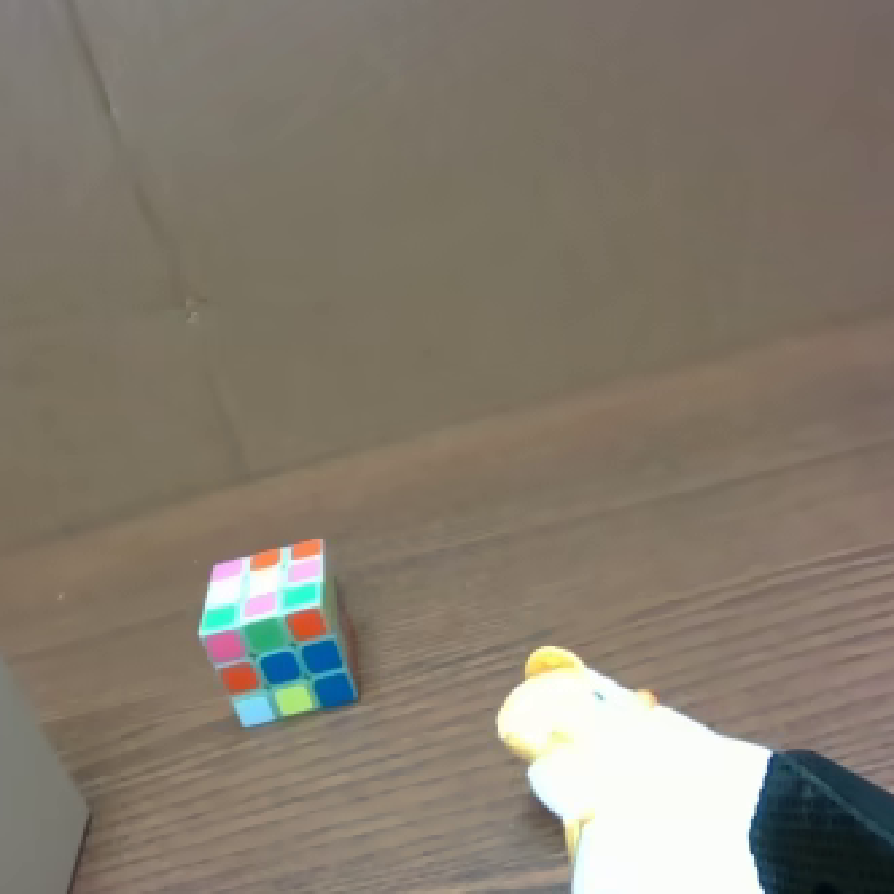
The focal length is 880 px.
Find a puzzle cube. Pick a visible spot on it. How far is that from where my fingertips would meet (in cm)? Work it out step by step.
Where the fingertips would meet: at (327, 802), depth ~ 9.5 cm
Puzzle cube: at (273, 631), depth ~ 37.6 cm
Forward = object depth - fingertip depth = 37.6 - 9.5 = 28.1 cm
Right of the fingertips ~ -2.4 cm
Down from the fingertips ~ 3.0 cm
Straight-line distance = sqrt(forward**2 + right**2 + down**2) = sqrt(28.1**2 + (-2.4)**2 + 3.0**2) = 28.4 cm
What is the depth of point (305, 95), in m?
0.529
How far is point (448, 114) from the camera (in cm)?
53.4
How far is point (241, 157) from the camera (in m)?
0.544
